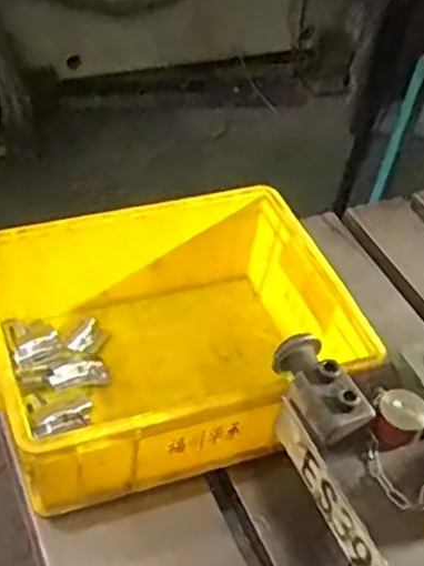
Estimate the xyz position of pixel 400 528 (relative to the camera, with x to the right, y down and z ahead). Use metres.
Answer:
(0.143, 0.187, 0.535)

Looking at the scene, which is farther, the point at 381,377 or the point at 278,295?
the point at 278,295

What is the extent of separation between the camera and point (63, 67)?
274.3 centimetres

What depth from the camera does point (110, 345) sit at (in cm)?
77.2

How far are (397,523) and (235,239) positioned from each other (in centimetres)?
38.8

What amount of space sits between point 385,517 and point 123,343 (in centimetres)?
35.5

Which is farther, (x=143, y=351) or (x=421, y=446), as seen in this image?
(x=143, y=351)

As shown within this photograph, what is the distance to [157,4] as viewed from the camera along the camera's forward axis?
278.0 cm

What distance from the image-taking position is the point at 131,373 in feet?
2.48

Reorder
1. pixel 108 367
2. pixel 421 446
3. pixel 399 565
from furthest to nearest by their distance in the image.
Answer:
1. pixel 108 367
2. pixel 421 446
3. pixel 399 565

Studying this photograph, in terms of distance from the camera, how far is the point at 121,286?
2.642 ft

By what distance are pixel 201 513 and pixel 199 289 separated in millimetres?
287

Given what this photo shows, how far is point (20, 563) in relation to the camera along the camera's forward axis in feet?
5.14

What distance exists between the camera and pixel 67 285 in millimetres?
770

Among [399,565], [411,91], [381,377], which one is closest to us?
[399,565]

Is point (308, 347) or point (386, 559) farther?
point (308, 347)

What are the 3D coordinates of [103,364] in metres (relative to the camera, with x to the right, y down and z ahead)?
(-0.115, 0.086, 0.740)

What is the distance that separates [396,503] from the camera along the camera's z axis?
54.2cm

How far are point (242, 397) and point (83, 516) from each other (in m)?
0.19

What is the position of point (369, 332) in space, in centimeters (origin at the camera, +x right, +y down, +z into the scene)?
(15.0, 4.8, 68.6)

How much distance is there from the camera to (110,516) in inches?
25.27

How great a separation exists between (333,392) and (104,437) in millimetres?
186

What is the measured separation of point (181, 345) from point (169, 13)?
2.30 m
